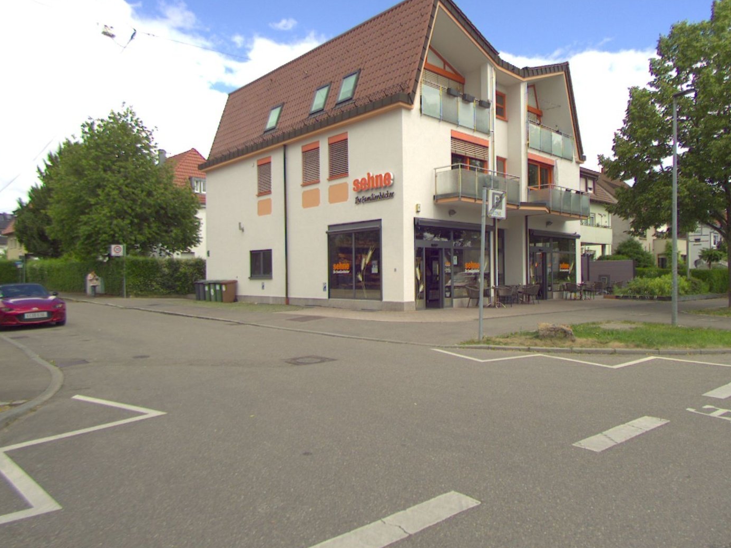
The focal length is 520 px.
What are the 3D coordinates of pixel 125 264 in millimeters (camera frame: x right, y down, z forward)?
(-13343, -505, 29150)

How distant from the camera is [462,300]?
19.5 meters

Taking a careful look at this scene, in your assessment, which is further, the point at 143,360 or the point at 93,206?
the point at 93,206

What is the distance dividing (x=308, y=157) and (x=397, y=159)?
524cm

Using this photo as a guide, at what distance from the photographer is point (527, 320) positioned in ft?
46.8

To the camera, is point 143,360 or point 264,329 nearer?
point 143,360

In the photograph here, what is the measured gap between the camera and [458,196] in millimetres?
17747

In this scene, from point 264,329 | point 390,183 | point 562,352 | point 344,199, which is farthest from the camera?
point 344,199

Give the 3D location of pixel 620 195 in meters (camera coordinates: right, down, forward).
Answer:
(10.78, -3.20, 22.00)

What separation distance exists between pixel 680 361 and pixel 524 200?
12354 millimetres

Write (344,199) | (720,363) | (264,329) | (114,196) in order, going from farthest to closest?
(114,196) > (344,199) > (264,329) > (720,363)

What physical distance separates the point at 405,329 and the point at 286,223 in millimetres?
10962

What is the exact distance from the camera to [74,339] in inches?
481

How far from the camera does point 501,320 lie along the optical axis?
14120 mm

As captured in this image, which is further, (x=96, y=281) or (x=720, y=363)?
(x=96, y=281)

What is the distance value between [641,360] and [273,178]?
1774cm

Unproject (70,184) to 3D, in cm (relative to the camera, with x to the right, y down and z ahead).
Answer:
(-1798, -526, 3189)

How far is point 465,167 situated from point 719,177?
9072mm

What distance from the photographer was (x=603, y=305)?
1960 cm

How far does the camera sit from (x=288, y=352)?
32.1 feet

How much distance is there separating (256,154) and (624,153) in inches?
609

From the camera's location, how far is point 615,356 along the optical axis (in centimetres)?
918

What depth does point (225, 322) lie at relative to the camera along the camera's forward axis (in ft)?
52.8
